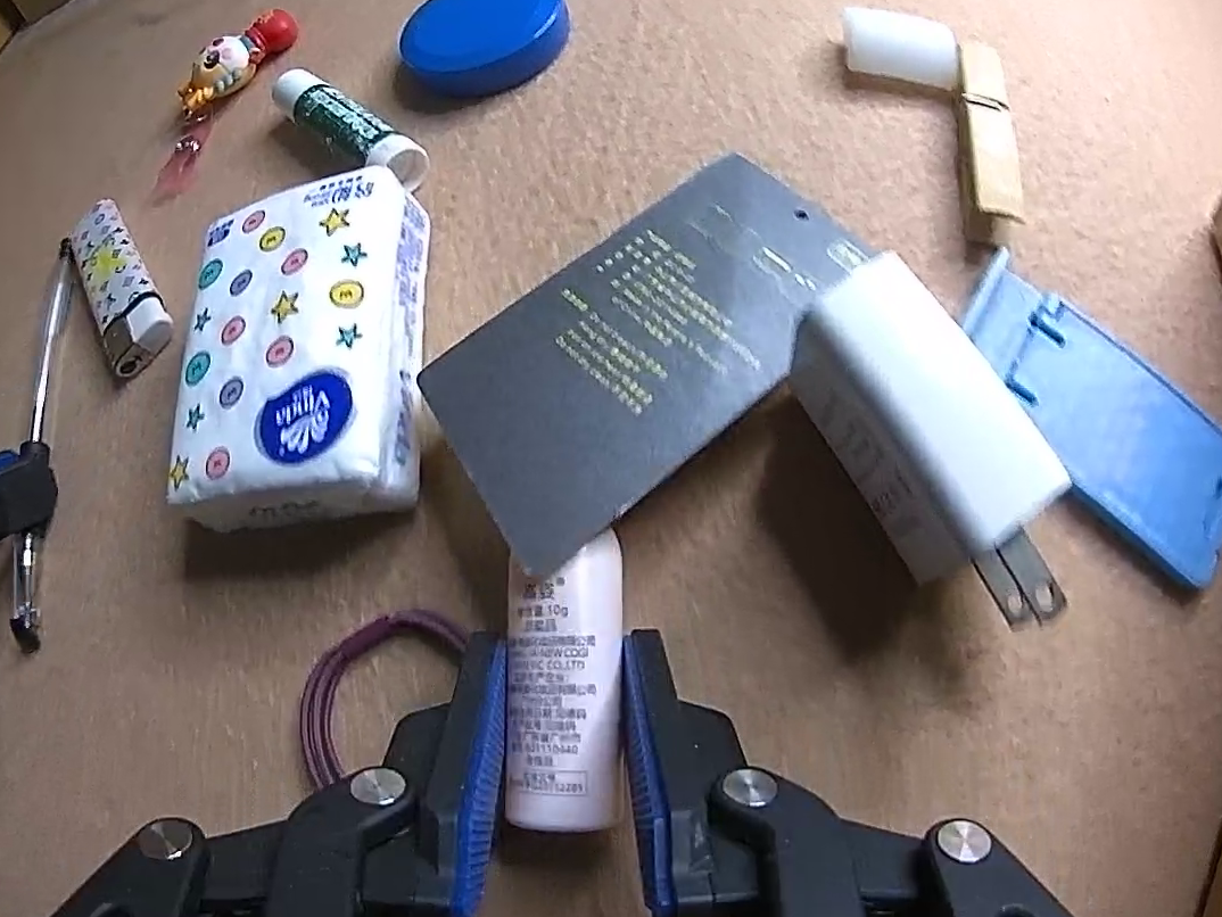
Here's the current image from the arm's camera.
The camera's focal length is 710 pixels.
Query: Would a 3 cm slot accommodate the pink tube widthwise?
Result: yes
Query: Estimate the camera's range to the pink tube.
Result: roughly 10.7 cm
